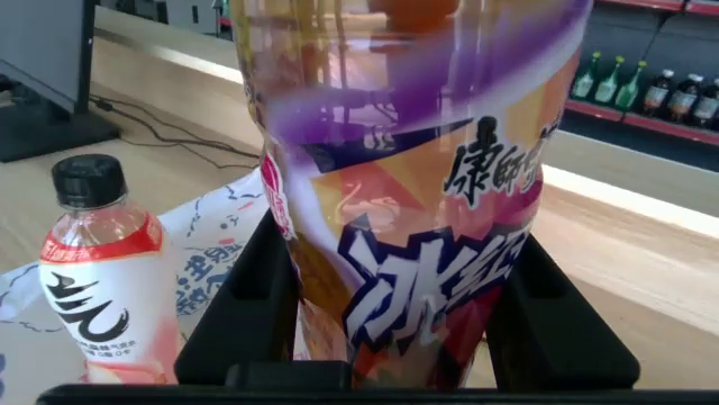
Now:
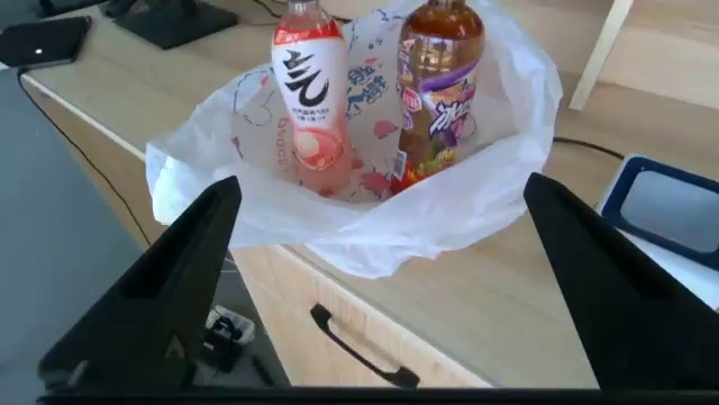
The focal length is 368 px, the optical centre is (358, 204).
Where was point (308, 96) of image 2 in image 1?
[93, 331]
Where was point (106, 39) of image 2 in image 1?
out of view
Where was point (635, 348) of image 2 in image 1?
on the gripper
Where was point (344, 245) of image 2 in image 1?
out of view
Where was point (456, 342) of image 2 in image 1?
out of view
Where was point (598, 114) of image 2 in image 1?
hidden
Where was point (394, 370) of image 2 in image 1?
out of view
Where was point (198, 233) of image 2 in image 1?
on the gripper
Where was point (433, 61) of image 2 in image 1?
hidden
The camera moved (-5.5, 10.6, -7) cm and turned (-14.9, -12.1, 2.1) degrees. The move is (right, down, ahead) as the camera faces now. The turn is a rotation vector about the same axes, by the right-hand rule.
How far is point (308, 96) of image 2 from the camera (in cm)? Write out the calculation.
Match in image 1: (93, 331)
Lens distortion: small
Without the rotation = (93, 331) rotated by (14.9, 12.1, -2.1) degrees = (209, 229)
Disparity in y = 229 - 96 = 133 px
Pixels from centre = 229 - 204 = 25 px
Depth = (focal length · move down - pixels from centre · move ahead) / disparity = (368 · 10.6 - 25 · (-7)) / 133 = (3900.8 - (-175)) / 133 = 4075.8 / 133 = 30.6 cm
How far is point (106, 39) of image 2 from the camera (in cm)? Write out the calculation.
Match in image 1: out of view, so can't triangulate
Depth ≈ 67.6 cm
